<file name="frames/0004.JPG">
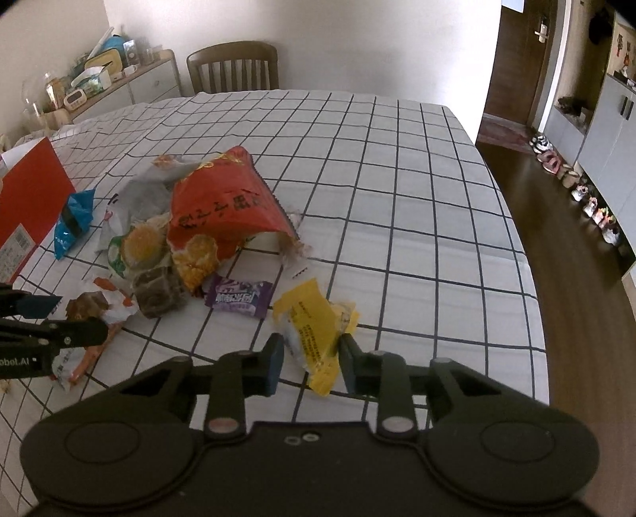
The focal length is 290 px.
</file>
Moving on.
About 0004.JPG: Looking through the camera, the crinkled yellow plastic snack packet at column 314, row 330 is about 12.8 cm away.
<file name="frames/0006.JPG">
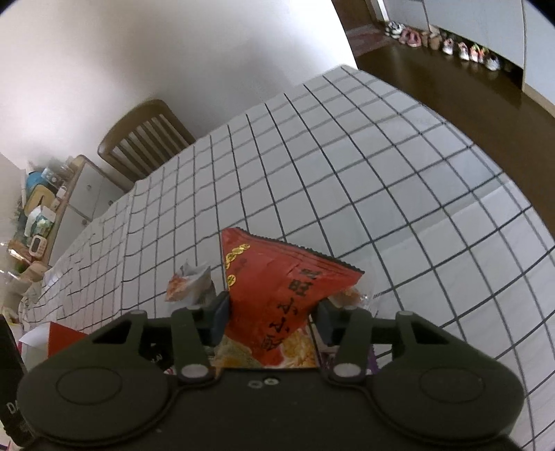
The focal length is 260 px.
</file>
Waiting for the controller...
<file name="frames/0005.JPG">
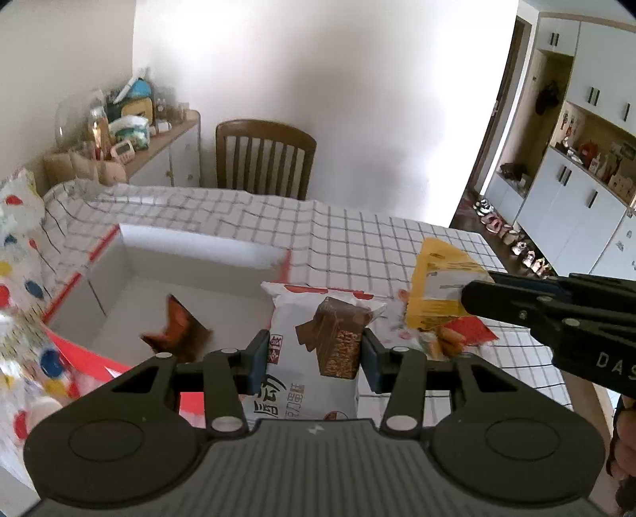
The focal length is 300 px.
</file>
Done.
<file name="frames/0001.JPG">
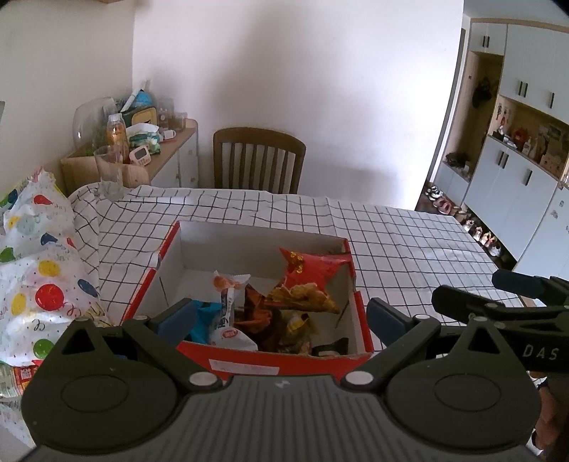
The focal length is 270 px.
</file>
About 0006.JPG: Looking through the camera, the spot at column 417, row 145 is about 23.7 cm away.
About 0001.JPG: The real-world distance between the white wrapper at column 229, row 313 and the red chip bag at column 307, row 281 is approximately 10.5 cm.
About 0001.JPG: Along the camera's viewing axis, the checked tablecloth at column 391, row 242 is 61.2 cm out.
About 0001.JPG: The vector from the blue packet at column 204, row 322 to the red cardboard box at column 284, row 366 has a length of 12.0 cm.
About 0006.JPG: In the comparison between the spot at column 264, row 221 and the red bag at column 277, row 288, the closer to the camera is the red bag at column 277, row 288.
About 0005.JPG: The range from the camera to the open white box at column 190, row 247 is 40.2 cm.
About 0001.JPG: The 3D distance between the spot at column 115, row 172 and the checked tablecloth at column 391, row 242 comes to 74.1 cm.
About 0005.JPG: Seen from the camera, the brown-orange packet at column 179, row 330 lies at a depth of 32.1 cm.
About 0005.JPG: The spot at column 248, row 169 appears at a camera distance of 125.7 cm.
